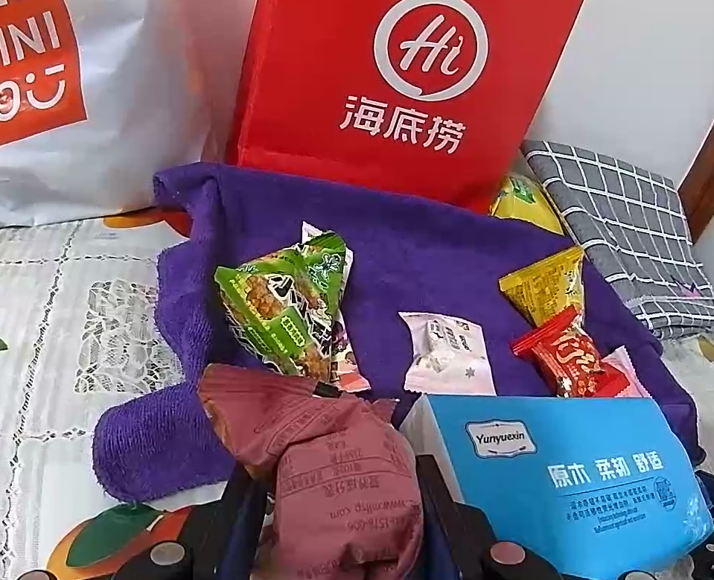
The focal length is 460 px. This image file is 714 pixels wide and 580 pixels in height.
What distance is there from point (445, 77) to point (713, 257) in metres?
0.609

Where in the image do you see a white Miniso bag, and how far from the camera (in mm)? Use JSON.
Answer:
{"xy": [16, 41], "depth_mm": 175}

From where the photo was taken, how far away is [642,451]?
0.169 meters

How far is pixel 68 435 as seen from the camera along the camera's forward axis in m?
0.157

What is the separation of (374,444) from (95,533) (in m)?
0.115

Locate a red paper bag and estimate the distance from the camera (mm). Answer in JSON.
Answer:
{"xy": [403, 41], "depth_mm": 281}

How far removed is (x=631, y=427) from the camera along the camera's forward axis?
0.180m

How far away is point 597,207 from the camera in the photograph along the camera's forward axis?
18.02 inches

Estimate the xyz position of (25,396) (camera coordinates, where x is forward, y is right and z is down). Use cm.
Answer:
(16.2, -14.9, 4.3)

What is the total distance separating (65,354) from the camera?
0.614 feet

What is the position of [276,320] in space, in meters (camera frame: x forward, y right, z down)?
(0.174, -0.031, 0.012)

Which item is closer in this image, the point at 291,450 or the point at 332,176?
the point at 291,450

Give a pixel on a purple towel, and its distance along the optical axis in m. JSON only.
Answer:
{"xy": [418, 249], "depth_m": 0.358}

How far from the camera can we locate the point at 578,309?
29.8cm

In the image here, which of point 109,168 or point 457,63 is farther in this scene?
point 457,63

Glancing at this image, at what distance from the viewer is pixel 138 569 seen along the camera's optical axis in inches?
2.43

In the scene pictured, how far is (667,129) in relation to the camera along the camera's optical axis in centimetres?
53.2

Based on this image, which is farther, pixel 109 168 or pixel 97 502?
pixel 109 168

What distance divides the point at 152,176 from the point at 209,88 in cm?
13.2

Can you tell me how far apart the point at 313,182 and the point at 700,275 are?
57.1 centimetres
